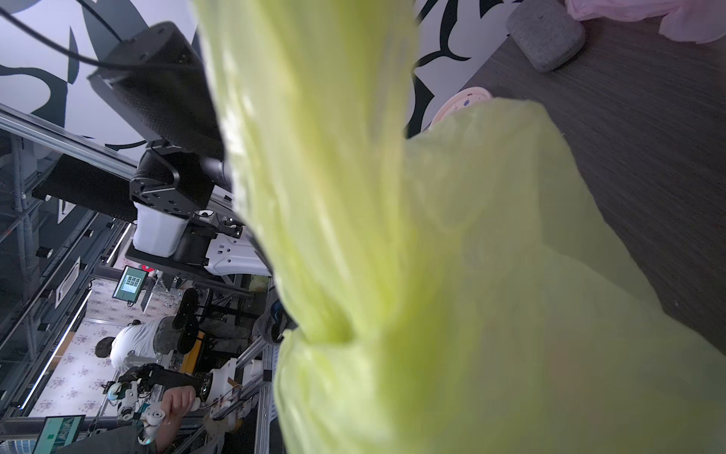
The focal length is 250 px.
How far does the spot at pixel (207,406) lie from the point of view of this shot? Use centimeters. Around 86.3 cm.
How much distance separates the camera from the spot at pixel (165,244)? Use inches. Around 13.5 in.
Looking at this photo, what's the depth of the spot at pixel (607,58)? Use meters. Around 0.327 m.
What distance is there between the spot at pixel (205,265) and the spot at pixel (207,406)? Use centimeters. Around 73.3 cm.
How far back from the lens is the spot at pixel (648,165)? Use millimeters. Around 266 mm.
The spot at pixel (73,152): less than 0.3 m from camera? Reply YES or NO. NO.
